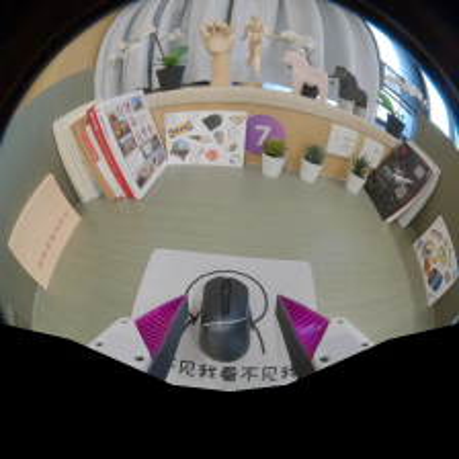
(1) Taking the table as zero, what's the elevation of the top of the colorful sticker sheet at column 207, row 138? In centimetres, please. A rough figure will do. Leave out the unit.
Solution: 13
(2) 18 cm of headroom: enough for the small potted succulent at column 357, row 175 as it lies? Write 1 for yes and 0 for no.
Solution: 1
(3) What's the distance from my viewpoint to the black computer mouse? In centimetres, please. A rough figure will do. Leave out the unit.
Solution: 17
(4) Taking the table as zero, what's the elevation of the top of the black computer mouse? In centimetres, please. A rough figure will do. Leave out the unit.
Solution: 4
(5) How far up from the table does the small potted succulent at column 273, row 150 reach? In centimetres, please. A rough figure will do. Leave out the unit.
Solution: 9
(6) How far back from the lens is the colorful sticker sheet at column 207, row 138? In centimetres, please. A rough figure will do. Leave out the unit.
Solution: 41
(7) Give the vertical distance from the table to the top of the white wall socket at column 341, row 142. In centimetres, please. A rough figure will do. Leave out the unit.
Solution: 15
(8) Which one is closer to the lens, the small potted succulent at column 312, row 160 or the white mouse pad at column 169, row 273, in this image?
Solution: white mouse pad
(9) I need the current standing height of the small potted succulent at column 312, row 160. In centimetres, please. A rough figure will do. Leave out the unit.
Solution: 9
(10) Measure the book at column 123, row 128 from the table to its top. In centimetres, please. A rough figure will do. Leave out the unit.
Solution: 22
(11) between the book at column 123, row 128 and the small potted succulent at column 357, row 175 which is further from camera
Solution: small potted succulent
